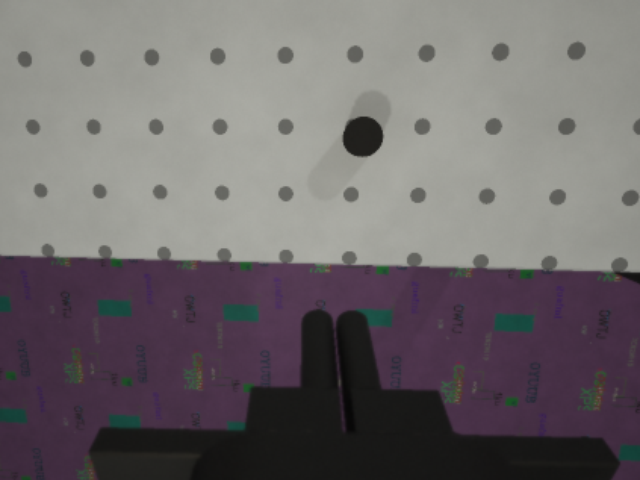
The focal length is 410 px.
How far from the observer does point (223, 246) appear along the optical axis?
1.090ft

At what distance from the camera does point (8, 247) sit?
1.108 ft

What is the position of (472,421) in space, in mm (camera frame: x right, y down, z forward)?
(449, 545, 1268)

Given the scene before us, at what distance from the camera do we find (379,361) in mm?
1236

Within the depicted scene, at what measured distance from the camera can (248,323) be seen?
1223mm

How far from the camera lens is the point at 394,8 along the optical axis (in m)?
0.291

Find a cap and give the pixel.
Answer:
(362, 137)

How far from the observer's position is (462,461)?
0.067m

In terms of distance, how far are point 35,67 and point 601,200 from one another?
0.444 m

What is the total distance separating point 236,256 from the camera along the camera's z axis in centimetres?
33.4

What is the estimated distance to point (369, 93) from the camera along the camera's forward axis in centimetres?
30.4

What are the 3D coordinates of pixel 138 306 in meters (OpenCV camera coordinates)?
(-0.563, 0.203, 1.222)
